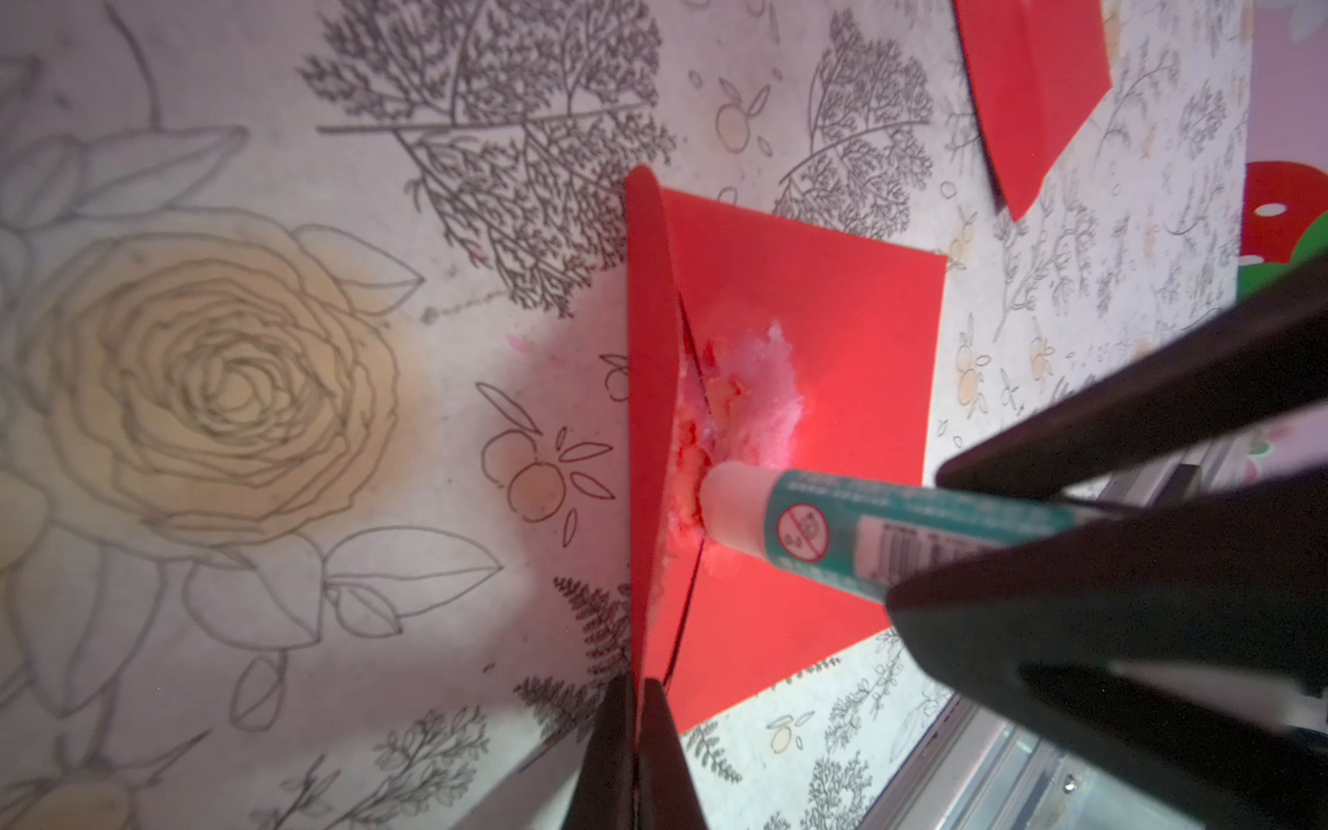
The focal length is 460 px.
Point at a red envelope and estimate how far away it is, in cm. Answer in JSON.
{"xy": [754, 269], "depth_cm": 10.2}
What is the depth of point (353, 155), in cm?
6.5
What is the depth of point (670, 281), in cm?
8.0
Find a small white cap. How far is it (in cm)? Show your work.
Location: (740, 485)
Edge pixels: (728, 547), (744, 464)
Apparent size = √((744 - 728)² + (547 - 464)²) = 85 px
Real size ≈ 1.6 cm
Distance from the camera = focal length · real size / apparent size = 460 · 1.6 / 85 = 8.7 cm
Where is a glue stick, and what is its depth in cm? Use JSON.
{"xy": [855, 534], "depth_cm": 7.0}
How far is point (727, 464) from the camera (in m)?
0.10
